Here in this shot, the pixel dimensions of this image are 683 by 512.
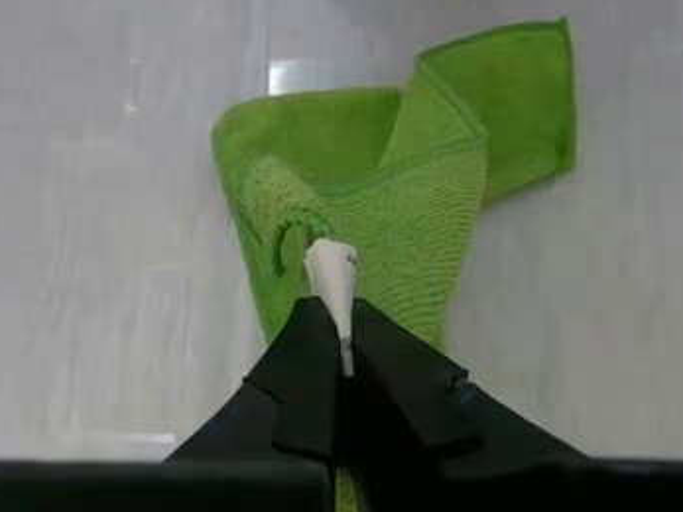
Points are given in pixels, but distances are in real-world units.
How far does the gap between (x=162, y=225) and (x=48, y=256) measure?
0.076 m

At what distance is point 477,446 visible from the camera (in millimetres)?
63

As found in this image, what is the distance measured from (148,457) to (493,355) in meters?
0.189

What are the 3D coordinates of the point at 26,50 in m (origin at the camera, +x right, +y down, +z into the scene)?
(-0.218, -0.143, 0.415)

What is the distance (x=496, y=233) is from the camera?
1.150 feet

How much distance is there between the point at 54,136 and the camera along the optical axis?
399mm

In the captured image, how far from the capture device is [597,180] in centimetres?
35.5

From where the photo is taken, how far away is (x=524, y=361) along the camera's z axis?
0.333 meters

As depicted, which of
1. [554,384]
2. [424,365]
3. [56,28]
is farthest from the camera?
[56,28]

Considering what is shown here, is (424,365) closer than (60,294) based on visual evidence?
Yes

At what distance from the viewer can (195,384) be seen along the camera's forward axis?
0.342m

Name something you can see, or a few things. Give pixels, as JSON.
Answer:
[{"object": "small white tag", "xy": [331, 274]}]

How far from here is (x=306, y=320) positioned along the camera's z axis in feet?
0.311

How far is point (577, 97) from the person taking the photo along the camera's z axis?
36.9 centimetres

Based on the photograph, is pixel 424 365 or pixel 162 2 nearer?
pixel 424 365

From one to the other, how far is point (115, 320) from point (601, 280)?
265 mm

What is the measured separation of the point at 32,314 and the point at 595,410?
0.314 meters

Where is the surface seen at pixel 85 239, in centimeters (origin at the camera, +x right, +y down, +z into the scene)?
(-15.8, -1.0, 38.0)
